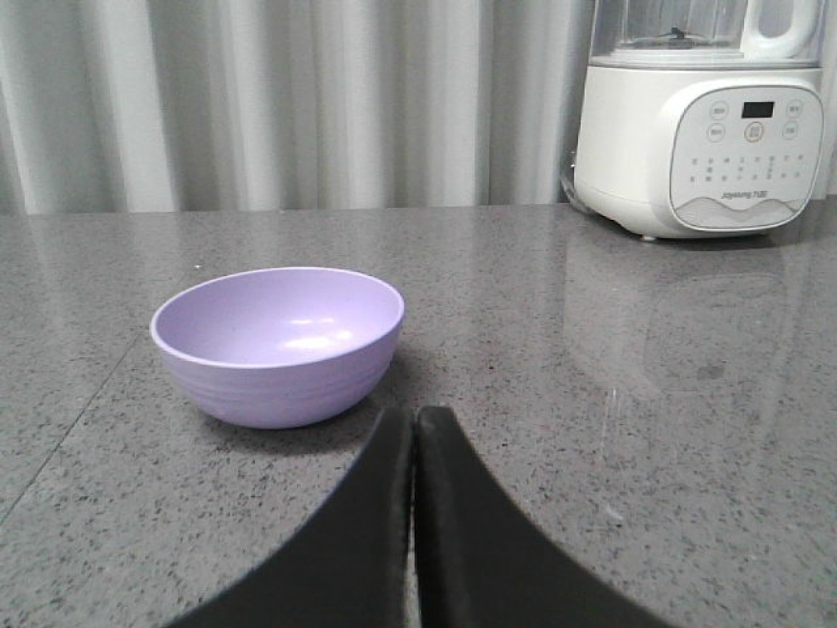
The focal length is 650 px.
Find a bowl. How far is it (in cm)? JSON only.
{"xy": [271, 347], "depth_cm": 39.9}
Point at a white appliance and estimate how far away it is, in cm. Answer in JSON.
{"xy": [701, 131], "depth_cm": 57.8}
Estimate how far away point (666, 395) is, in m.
0.380
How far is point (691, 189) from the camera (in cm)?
59.6
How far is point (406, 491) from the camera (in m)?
0.088
